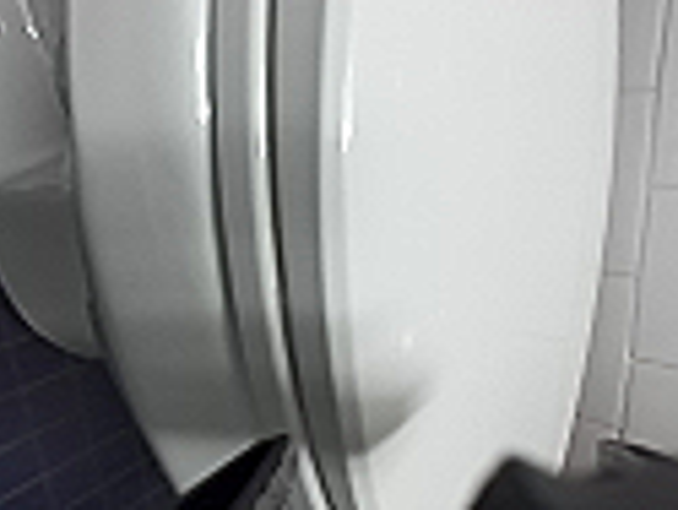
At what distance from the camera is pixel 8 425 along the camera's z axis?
1.617 ft

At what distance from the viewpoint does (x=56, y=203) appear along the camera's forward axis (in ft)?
1.31

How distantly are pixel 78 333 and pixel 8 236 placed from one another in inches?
4.35

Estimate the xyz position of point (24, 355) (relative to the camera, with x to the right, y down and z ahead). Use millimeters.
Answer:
(-322, 103, 500)

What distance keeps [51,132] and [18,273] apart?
0.14 meters

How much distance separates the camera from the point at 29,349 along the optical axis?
504 mm

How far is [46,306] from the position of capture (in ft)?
1.52

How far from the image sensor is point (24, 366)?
50.1cm

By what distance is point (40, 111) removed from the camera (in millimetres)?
469

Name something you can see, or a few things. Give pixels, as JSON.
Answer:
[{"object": "lid", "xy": [469, 230]}]

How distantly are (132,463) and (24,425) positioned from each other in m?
0.15

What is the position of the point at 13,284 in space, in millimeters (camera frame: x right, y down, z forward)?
(-307, 28, 462)

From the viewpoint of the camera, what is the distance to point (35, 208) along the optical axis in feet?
1.35

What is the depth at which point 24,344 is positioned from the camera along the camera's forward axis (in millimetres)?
499

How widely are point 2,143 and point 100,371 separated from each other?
265mm
